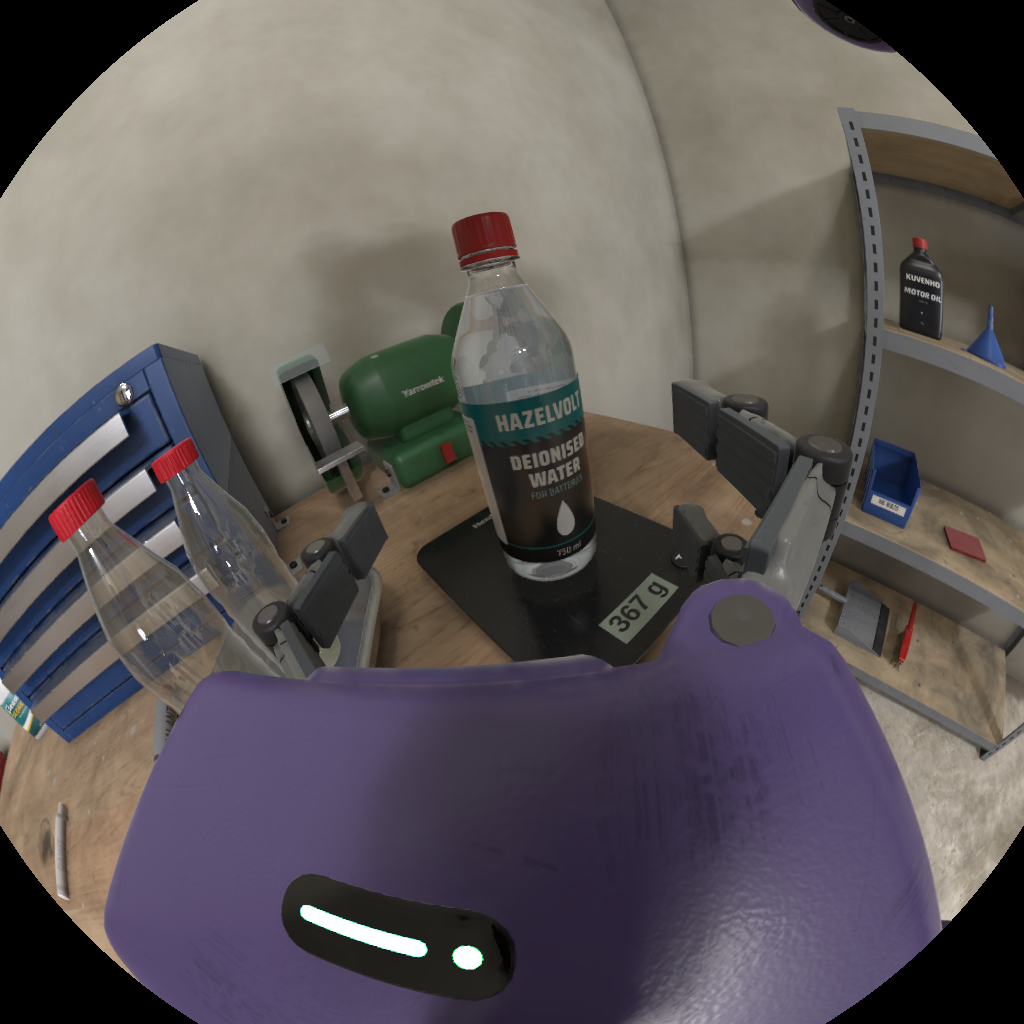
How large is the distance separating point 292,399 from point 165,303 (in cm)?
28.5

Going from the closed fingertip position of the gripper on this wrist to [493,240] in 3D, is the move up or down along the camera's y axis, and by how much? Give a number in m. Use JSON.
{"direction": "up", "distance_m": 0.137}

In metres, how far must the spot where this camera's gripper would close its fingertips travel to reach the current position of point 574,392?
0.089

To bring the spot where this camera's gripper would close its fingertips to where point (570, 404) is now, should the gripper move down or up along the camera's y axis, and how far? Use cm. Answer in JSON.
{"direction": "up", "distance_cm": 5.5}

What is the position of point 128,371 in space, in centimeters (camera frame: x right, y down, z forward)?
(-34.3, -12.6, 17.3)

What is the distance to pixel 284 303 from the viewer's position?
42.2 cm

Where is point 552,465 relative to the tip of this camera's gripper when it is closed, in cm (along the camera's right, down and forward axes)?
(2.0, -2.0, 6.3)

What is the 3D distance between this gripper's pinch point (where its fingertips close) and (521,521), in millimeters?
88

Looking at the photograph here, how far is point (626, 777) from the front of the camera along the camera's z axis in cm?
2.1

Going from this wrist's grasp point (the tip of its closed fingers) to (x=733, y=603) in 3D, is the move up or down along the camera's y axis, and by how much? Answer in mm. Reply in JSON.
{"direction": "down", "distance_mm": 17}

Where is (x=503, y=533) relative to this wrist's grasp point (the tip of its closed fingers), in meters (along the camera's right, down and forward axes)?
(-0.010, 0.022, 0.107)

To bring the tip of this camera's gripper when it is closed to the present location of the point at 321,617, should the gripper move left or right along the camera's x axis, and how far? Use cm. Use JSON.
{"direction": "left", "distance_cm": 6.6}

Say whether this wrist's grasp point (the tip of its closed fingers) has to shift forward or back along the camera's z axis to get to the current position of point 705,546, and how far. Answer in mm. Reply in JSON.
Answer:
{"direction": "back", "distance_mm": 25}

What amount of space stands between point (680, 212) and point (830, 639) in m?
1.535

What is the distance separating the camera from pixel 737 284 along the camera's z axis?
884 millimetres

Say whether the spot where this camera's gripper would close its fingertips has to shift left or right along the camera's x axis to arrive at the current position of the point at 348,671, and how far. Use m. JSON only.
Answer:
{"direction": "left", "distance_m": 0.027}

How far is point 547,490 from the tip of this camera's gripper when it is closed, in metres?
0.074

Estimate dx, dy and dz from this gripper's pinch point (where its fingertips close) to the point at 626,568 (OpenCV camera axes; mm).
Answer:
(82, 49, 113)

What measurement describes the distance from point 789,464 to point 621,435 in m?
0.437

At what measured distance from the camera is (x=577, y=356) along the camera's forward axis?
0.835 meters
